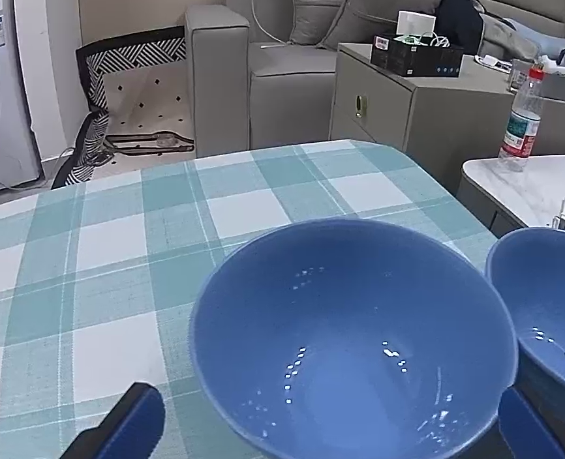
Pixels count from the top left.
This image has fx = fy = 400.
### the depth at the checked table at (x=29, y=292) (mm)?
334

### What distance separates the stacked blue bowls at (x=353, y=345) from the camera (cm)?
26.2

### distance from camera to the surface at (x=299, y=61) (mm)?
1379

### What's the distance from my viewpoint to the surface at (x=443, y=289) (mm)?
233

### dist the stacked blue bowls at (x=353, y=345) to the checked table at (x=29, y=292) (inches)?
12.2

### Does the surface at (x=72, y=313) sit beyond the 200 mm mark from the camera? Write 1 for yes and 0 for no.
1

